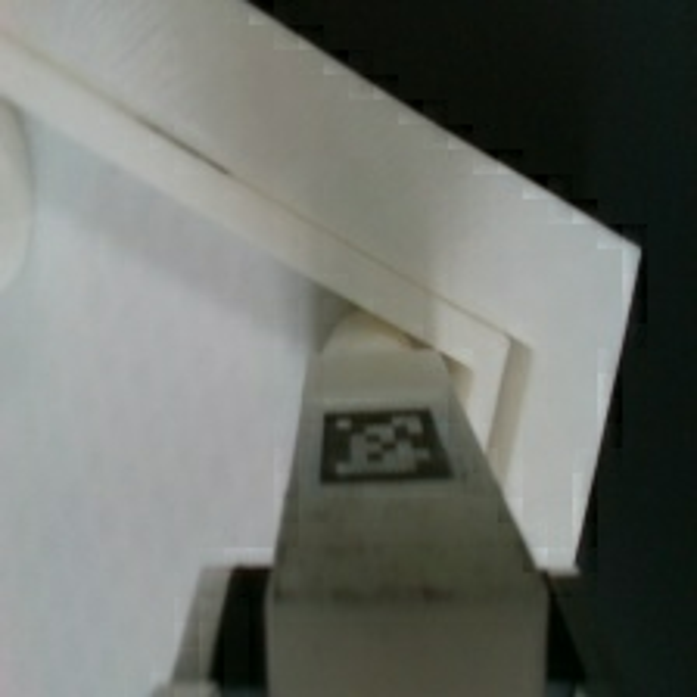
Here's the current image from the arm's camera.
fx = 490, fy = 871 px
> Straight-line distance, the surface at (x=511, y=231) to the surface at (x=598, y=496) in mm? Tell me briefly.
~66mm
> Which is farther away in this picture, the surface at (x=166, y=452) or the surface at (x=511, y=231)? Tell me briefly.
My answer is the surface at (x=166, y=452).
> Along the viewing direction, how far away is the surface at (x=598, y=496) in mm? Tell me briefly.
149mm from the camera.
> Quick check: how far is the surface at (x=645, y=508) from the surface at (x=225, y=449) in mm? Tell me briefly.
Straight line: 127mm.
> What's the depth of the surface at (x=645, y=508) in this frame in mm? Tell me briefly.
It's about 150mm away.
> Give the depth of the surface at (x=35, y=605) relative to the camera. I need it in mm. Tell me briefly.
About 147mm from the camera.
